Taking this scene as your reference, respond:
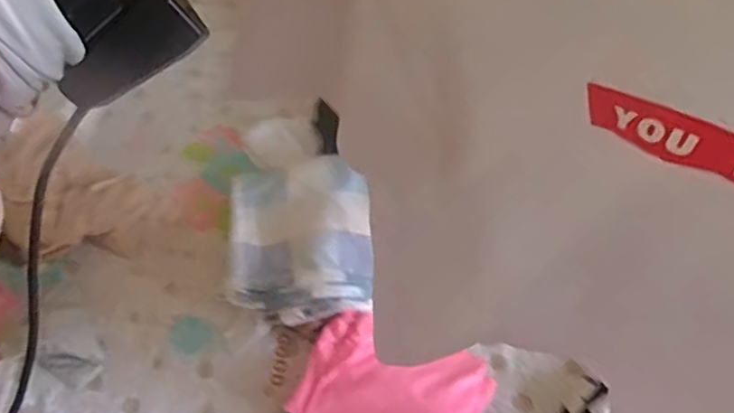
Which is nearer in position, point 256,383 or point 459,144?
point 459,144

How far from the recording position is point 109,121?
125.8 cm

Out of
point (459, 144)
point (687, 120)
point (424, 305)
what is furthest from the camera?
point (424, 305)

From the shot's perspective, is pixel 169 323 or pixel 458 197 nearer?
pixel 458 197

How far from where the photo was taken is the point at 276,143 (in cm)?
121.1

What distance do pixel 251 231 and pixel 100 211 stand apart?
27.5cm

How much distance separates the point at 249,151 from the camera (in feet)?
3.96

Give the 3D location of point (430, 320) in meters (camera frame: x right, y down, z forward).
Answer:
(0.063, 0.116, 0.641)

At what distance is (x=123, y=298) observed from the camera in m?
1.01

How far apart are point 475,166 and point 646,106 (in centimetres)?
15.6

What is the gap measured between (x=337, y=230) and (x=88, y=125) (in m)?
0.59

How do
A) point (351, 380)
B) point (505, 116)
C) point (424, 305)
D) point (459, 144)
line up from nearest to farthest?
point (505, 116), point (459, 144), point (424, 305), point (351, 380)

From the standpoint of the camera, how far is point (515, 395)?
95.9 centimetres

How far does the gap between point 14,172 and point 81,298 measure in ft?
0.75

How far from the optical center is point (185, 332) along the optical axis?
39.03 inches

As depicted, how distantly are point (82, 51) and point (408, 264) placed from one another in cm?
36.8

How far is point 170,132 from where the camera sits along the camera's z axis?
1.25m

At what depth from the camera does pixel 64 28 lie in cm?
27.5

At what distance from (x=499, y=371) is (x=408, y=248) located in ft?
1.64

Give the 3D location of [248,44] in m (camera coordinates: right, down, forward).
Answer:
(-0.088, -0.117, 0.475)

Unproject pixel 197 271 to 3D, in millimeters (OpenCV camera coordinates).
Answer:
(-285, 111, 1049)

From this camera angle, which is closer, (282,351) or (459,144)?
(459,144)

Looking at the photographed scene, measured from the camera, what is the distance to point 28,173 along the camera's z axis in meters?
1.01
